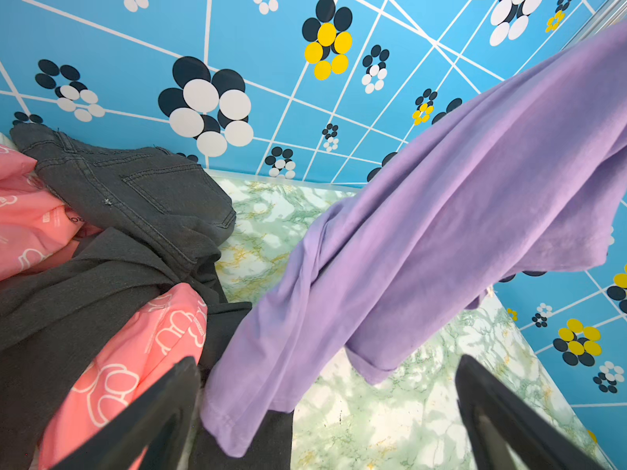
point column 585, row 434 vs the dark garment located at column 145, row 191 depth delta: 15.9 cm
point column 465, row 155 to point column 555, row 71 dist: 6.7 cm
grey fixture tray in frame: no
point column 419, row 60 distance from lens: 50.5 cm
